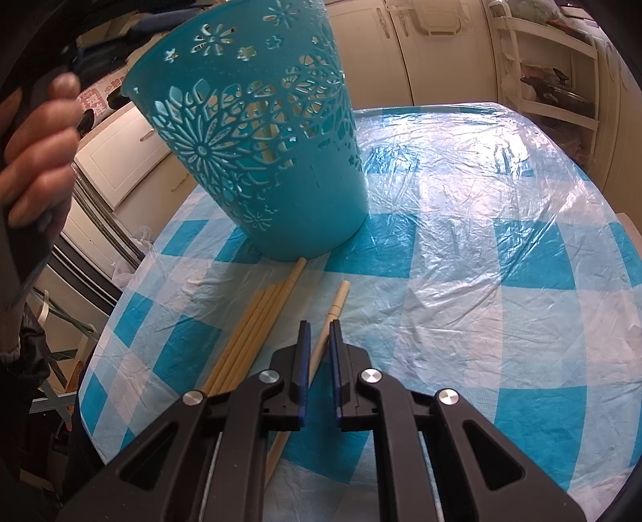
What's the distance to the spot at x=527, y=293 from the camera position in cm?
=> 10.0
Where along the depth axis is the loose chopstick seen at x=335, y=309, counting from the camera in cm?
=> 13.7
What's the as-the-crow-flies distance from the spot at x=527, y=293 to the spot at x=163, y=307 in cm?
=> 27.8
Find the real distance, not the image one, between the spot at x=294, y=223 and the loose chopstick seen at x=335, y=309. (Unit: cm)
=> 5.6
Which of the spot at x=294, y=223 and the spot at x=163, y=307 is at the front, depth-wise?
=> spot at x=294, y=223
Please report the distance between the lens and the spot at x=316, y=235. (Unit: cm)
=> 15.5
